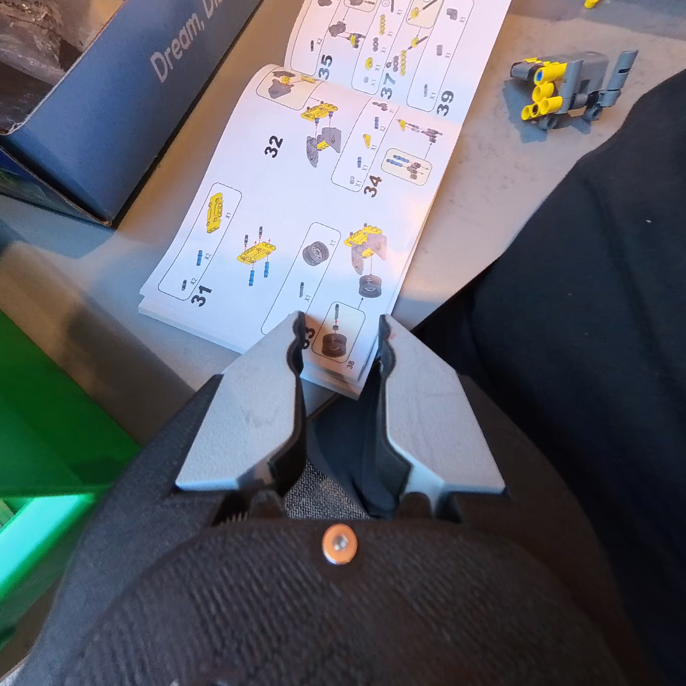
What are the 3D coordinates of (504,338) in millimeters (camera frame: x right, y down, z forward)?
(82, -2, 146)

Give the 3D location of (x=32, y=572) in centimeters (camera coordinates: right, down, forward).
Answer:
(-9.4, 6.9, 8.7)

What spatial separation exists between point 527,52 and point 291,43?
0.17m

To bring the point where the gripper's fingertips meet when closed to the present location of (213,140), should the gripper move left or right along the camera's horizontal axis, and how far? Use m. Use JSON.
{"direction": "left", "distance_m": 0.083}

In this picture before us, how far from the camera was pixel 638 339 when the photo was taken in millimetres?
100

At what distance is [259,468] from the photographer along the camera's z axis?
2.61 inches

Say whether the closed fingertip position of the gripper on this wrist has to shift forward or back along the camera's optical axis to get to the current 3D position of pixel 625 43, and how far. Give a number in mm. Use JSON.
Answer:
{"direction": "forward", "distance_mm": 59}

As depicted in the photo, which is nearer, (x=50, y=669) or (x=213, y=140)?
(x=50, y=669)

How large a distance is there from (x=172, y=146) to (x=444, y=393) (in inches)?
8.65

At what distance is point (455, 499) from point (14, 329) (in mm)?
212

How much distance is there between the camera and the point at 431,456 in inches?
2.70

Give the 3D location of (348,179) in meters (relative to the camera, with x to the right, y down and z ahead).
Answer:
(0.003, -0.090, 0.159)

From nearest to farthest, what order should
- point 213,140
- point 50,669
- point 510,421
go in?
1. point 50,669
2. point 510,421
3. point 213,140

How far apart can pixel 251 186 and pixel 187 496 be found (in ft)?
0.52

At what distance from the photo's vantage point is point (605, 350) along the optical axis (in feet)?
0.36

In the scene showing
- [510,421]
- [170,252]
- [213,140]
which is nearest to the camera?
[510,421]

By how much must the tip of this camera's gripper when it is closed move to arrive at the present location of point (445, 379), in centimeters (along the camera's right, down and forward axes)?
(3.3, 2.7, -6.0)

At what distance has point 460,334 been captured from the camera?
16.4 cm

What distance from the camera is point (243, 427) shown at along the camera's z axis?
7.6 centimetres

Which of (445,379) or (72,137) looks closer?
(445,379)

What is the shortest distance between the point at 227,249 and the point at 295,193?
0.05 m

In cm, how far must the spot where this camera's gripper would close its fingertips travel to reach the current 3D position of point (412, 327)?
3.9

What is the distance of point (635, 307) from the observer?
0.350 feet

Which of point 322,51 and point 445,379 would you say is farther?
point 322,51

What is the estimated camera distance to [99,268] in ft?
0.53

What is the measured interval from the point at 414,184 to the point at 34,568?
220 mm

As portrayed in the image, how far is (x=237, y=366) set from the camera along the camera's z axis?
0.10 metres
